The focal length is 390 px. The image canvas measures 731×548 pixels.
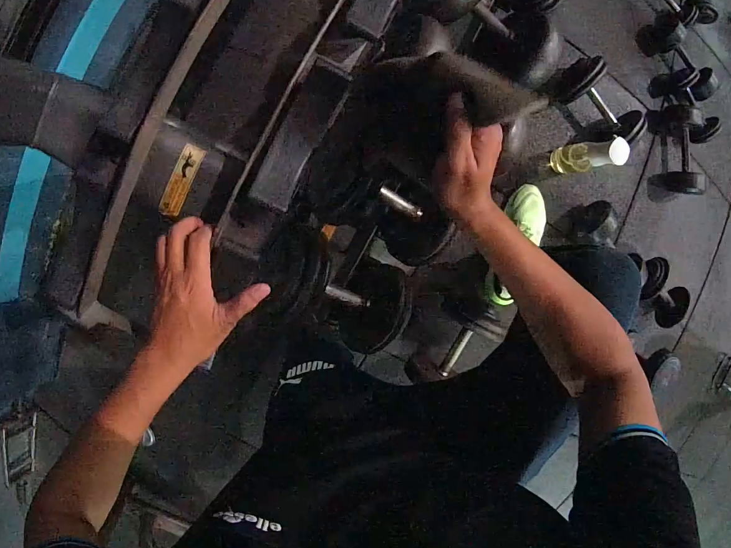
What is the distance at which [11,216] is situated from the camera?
679 mm

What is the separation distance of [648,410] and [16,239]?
1.332 meters

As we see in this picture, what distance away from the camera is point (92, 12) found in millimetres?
582

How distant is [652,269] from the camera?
0.846 m

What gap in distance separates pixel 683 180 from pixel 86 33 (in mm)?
1765

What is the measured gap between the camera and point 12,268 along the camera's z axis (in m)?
0.764

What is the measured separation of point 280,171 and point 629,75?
113.0cm

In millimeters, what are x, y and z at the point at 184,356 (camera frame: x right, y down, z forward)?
(-171, 82, 336)

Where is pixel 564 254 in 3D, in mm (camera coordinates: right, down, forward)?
(504, -40, 884)

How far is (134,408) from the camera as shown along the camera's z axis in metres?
0.313

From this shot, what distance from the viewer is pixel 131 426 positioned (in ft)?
1.004

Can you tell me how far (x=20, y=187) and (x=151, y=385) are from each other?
0.818m

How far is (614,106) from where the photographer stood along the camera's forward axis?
869mm

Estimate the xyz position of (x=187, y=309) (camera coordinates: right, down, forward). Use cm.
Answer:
(-16.8, 3.6, 33.8)

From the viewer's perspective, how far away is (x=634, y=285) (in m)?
0.857

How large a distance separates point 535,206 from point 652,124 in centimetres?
57.1

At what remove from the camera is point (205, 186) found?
1.259 feet

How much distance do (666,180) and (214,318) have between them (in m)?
1.278
